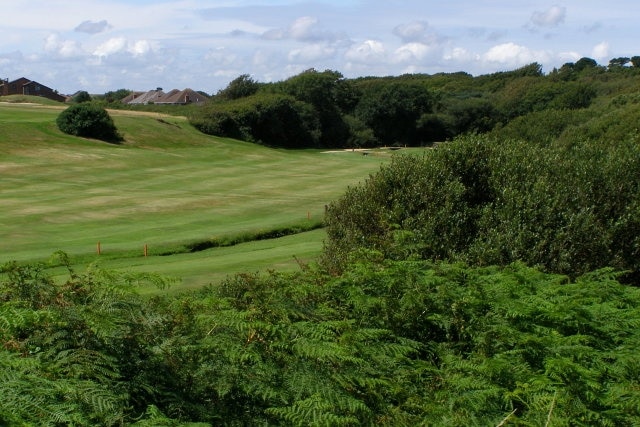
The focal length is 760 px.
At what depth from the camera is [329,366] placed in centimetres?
534

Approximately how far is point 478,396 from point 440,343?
1499 mm

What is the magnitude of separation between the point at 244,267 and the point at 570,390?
1796cm

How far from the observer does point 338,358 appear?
5.32 m

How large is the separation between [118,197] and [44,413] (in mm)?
37304

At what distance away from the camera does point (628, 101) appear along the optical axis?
52.0 metres

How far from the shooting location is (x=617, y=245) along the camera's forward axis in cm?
1439

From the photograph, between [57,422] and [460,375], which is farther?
[460,375]

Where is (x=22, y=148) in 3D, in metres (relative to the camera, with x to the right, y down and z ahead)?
(-21.31, -4.66, 54.75)

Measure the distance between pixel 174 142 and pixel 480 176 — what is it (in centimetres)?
5729

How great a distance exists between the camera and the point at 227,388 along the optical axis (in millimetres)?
4797

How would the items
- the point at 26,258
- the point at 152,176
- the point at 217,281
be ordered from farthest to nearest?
the point at 152,176, the point at 26,258, the point at 217,281

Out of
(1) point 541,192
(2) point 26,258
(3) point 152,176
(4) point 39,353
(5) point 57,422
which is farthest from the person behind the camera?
(3) point 152,176

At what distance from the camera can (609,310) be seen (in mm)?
6816

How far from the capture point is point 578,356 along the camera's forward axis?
18.9 feet

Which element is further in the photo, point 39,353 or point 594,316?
point 594,316

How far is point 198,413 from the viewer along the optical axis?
15.1 ft

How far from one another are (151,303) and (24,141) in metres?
54.8

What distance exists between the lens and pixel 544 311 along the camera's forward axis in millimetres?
6633

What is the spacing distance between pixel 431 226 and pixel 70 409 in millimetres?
10556

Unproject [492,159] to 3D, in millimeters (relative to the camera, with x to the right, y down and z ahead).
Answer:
(3502, -1096, 15516)

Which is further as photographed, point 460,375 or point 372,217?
point 372,217

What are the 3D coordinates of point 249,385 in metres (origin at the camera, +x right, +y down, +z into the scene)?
(-0.45, 1.10, 4.89)
